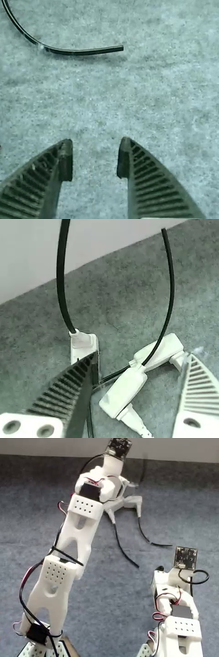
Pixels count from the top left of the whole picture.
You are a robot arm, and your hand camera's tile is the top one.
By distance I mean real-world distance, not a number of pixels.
Prompt: Please give distance of point 64,169 from point 122,8. Answer in a sentence.
Response: Point 122,8 lies at a distance from point 64,169 of about 0.136 meters.

Prompt: Is it point 122,8 or point 64,169 that's closer to the camera? Answer in a sentence.
Response: In this photo, of point 122,8 and point 64,169, the one closer to the camera is point 64,169.

Prompt: Tell me which of point 213,75 and point 22,185 sits nearer to the lens. Answer in a sentence.
Response: Of the two, point 213,75 and point 22,185, the one nearest the camera is point 22,185.

Prompt: Going by depth from the camera, is point 4,212 the nearer one relative to point 117,111? Answer yes or no.
Response: yes

Prompt: Can you tell how far point 76,161 is from the camera? Tell me briefly.
Response: Point 76,161 is at a depth of 0.152 meters.

